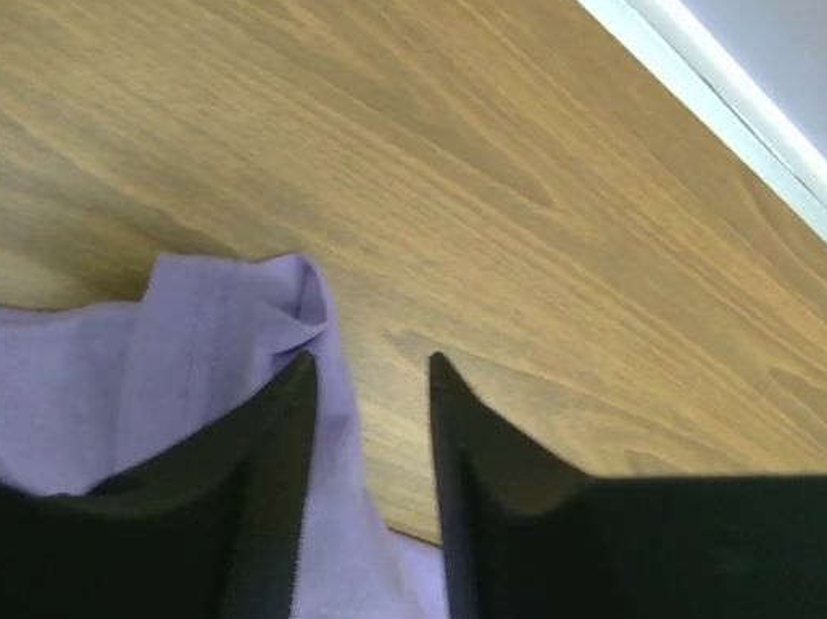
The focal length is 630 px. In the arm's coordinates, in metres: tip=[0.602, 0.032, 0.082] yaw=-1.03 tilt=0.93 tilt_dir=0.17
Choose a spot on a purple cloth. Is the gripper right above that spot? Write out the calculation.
Purple cloth: pixel (39, 400)
Going straight down, the gripper lands at: (315, 347)
Offset right in the picture: about -0.072 m
Offset up in the picture: about -0.011 m
Picture right, in the arm's axes = (cos(yaw), sin(yaw)) = (cos(-1.03), sin(-1.03)) = (0.515, -0.857)
Picture up, in the arm's axes = (-sin(yaw), cos(yaw)) = (0.857, 0.515)
Move = offset right * picture right + offset up * picture up = -0.072 * (0.515, -0.857) + (-0.011) * (0.857, 0.515) = (-0.047, 0.056) m
Target = tip + move = (0.602, 0.032) + (-0.047, 0.056) = (0.555, 0.088) m
Length of the move = sqrt((-0.047)^2 + 0.056^2) = 0.073 m
Lined up (within 0.02 m)? 0.073 >= 0.02, so no
